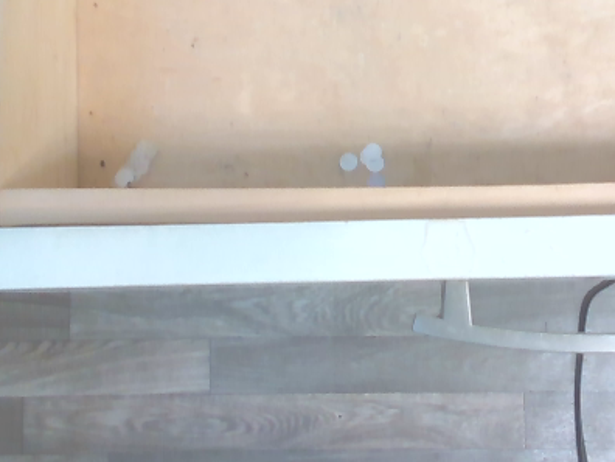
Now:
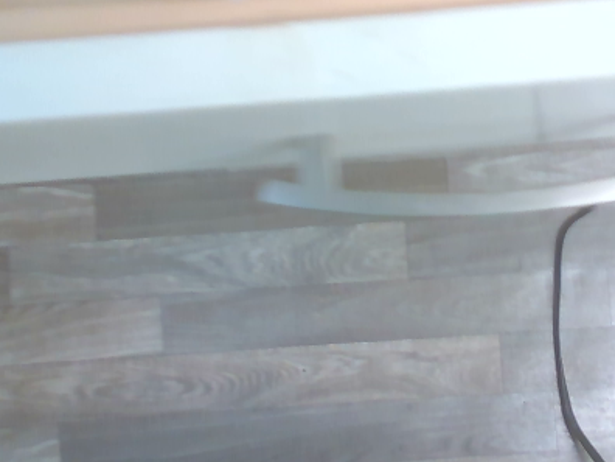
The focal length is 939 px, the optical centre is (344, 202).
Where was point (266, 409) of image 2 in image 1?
[302, 451]
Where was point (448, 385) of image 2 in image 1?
[473, 437]
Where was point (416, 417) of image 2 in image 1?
out of view
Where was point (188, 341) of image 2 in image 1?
[233, 382]
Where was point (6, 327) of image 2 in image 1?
[65, 360]
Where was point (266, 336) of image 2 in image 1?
[305, 382]
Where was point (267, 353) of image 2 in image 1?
[306, 398]
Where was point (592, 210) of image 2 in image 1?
out of view
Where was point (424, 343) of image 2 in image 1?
[453, 397]
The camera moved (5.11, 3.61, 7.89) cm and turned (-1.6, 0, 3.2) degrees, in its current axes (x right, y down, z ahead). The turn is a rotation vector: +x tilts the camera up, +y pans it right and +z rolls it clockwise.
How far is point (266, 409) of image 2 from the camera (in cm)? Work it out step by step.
Same point in image 1: (302, 451)
Lens distortion: small
Corrected for the turn = (302, 451) rotated by (1.6, 0, -3.2) degrees = (315, 425)
Disparity in x = 315 - 266 = 49 px
Pixels from centre = 315 - 344 = -29 px
Depth = (focal length * move right - pixels from centre * move ahead) / disparity = (939 * 5.11 - (-29) * 7.89) / 49 = (4798.29 - (-228.81)) / 49 = 5027.1 / 49 = 102.6 cm
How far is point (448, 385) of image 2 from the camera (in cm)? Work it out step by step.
Same point in image 1: (473, 437)
Lens distortion: small
Corrected for the turn = (473, 437) rotated by (1.6, 0, -3.2) degrees = (484, 402)
Disparity in x = 484 - 448 = 36 px
Pixels from centre = 484 - 344 = 140 px
Depth = (focal length * move right - pixels from centre * move ahead) / disparity = (939 * 5.11 - 140 * 7.89) / 36 = (4798.29 - 1104.6) / 36 = 3693.69 / 36 = 102.6 cm
